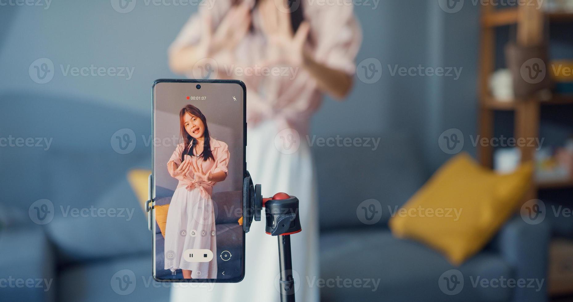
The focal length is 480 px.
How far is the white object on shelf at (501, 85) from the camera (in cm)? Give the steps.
Edges: (501, 68), (501, 101)
Actual size across the line of sight ≈ 15.6 cm
Size in pixels = 101 - 68 = 33 px
Depth = focal length · actual size / size in pixels = 480 · 15.6 / 33 = 226.9 cm
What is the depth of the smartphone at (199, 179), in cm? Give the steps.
Edges: (200, 80), (199, 282)
Actual size across the line of sight ≈ 22.2 cm
Size in pixels = √((200 - 199)² + (282 - 80)²) = 202 px
Depth = focal length · actual size / size in pixels = 480 · 22.2 / 202 = 52.8 cm
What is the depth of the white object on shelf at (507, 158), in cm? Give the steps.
Edges: (493, 160), (520, 160)
Actual size across the line of sight ≈ 13.2 cm
Size in pixels = 520 - 493 = 27 px
Depth = focal length · actual size / size in pixels = 480 · 13.2 / 27 = 234.7 cm
